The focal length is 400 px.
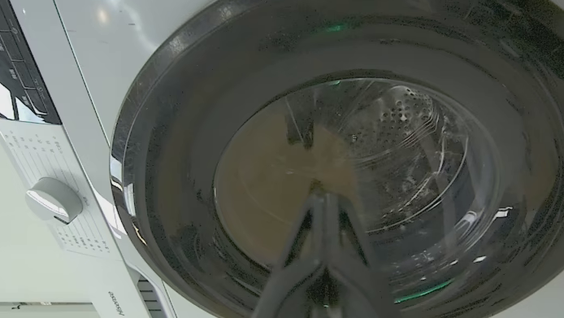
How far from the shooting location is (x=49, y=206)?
46.5cm

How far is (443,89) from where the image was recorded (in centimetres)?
34.0

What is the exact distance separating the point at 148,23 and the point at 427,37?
22.3 cm

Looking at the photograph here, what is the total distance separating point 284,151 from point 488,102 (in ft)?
0.688

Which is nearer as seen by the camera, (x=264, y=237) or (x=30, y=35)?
(x=30, y=35)

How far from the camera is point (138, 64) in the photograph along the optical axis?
367 millimetres

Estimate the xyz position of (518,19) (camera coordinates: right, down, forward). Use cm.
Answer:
(16.7, -9.9, 27.5)

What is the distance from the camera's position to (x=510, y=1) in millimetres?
267

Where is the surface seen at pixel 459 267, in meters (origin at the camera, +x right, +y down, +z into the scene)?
(0.222, 0.136, 0.481)

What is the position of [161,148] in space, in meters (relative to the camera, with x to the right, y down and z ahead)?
(-0.105, -0.009, 0.368)

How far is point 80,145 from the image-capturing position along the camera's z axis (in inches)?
17.07

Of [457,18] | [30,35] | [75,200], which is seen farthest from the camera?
[75,200]

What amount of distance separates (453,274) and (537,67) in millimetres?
287

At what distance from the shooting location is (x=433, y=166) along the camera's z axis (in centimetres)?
45.6

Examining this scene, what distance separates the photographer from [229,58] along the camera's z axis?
1.031 feet

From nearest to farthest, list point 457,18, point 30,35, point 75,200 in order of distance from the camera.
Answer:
point 457,18 → point 30,35 → point 75,200

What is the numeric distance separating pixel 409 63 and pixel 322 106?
0.376 feet

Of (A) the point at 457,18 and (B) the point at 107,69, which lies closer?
(A) the point at 457,18

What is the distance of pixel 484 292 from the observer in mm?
477

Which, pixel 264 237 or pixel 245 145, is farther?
pixel 264 237

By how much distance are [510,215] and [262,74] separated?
12.12 inches

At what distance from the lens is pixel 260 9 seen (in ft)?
0.939

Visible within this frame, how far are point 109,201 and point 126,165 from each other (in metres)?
0.114
